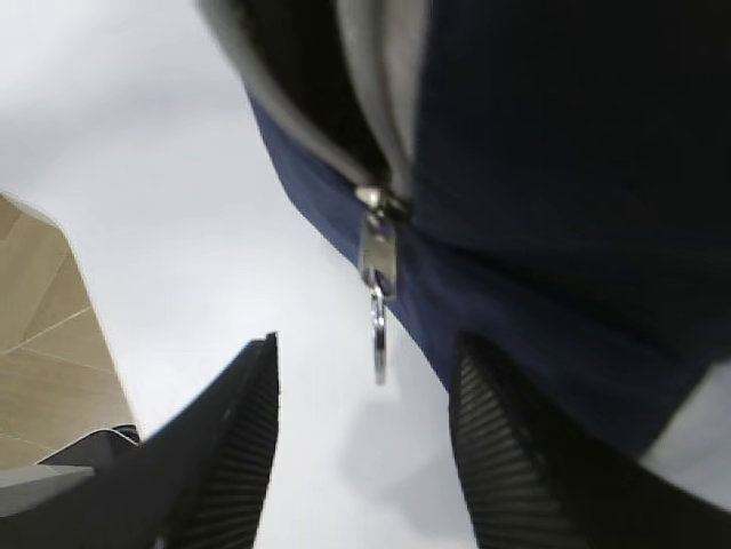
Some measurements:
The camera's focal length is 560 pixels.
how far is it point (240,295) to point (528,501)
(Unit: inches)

6.1

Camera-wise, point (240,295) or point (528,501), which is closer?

point (528,501)

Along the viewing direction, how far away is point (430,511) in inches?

7.0

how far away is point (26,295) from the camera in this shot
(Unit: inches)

44.8

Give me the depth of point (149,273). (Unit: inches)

8.6

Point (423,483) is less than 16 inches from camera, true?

yes

